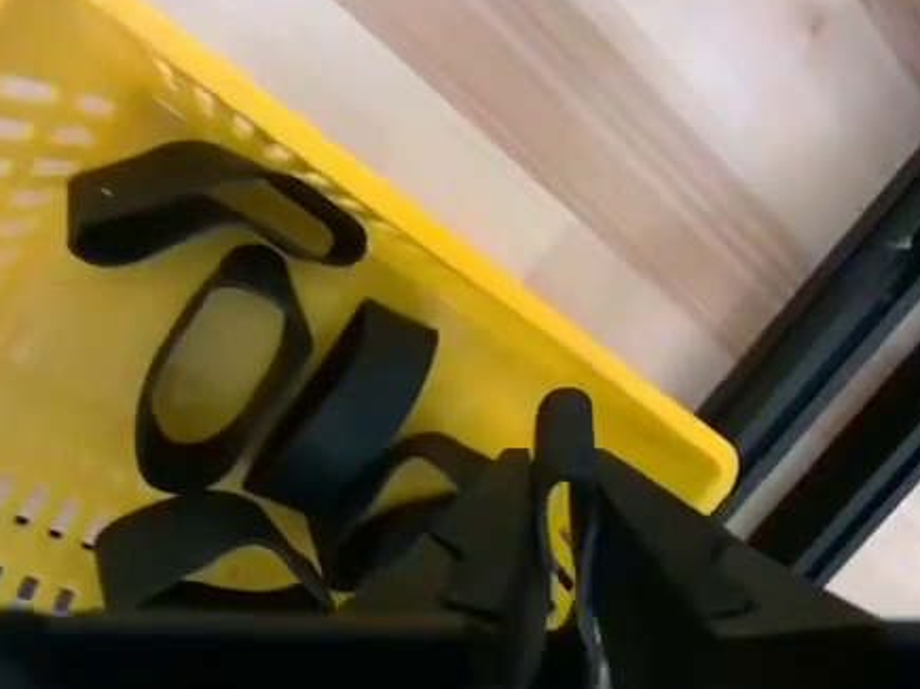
1. In the wrist camera image, what side-to-side and up-down translation aligns the tool tip with the yellow basket at [47, 187]? No need to be exact. Answer in a sentence.
To line the gripper up with the yellow basket at [47, 187], it should move 96 millimeters to the left and 41 millimeters up.
